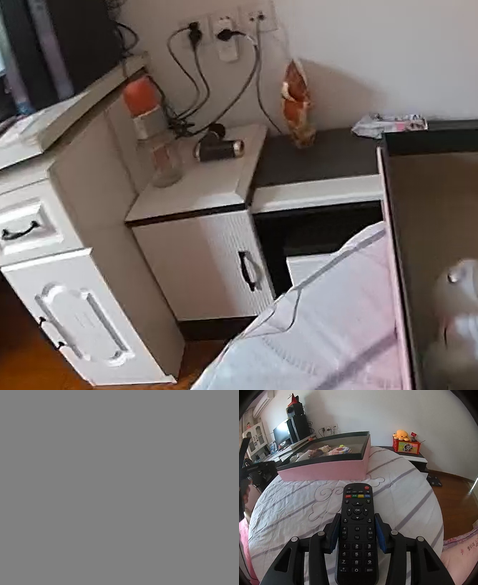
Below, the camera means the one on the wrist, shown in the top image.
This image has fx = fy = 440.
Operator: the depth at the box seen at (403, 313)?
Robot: 0.156 m.
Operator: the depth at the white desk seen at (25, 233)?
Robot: 0.867 m.
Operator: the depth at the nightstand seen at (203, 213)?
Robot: 0.976 m.
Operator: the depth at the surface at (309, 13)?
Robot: 1.075 m.
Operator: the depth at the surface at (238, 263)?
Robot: 1.032 m.
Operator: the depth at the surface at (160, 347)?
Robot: 1.089 m.
